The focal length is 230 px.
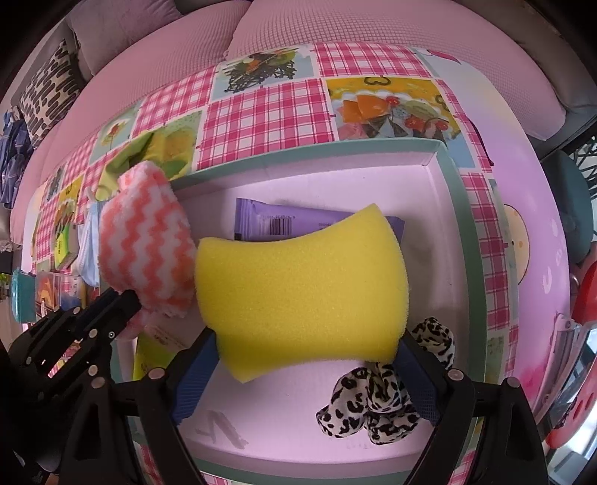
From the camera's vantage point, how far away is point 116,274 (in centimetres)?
9.9

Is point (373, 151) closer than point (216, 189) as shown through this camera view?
Yes

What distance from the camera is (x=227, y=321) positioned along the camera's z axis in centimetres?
10.3

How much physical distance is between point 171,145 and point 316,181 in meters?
0.167

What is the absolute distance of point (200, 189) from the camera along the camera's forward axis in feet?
0.525

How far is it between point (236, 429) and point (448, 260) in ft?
0.664

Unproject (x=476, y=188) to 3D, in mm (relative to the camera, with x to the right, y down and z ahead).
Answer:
(136, -58, 135)

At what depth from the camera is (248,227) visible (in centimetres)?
13.7

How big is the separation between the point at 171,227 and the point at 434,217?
17.5 cm

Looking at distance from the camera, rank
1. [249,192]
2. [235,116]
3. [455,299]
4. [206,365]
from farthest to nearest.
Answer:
[235,116] → [249,192] → [455,299] → [206,365]

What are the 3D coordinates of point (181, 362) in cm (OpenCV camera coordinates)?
(-4.8, 4.0, 7.6)

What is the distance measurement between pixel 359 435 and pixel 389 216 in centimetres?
15.7

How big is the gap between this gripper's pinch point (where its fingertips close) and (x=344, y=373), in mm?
44

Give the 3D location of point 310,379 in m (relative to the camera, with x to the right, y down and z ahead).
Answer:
(0.005, 0.077, 0.139)

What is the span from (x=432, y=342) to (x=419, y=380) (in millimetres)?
38

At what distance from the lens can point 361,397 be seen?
0.325 feet

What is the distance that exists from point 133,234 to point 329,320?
4.66 inches

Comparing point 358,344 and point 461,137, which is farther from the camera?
point 461,137

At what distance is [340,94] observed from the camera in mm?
166

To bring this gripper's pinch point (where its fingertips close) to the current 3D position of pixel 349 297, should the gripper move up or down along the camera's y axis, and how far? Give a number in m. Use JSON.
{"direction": "up", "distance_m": 0.021}

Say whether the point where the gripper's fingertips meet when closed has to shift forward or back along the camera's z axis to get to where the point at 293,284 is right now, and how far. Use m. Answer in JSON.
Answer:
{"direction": "back", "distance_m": 0.028}

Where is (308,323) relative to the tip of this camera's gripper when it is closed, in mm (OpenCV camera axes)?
(1, -10, -30)

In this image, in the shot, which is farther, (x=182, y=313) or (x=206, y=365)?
(x=182, y=313)

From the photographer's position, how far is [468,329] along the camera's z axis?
0.116m

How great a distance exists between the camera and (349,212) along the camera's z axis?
0.138 m

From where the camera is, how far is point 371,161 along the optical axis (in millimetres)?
142

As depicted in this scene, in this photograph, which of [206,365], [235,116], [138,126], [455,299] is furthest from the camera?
[138,126]
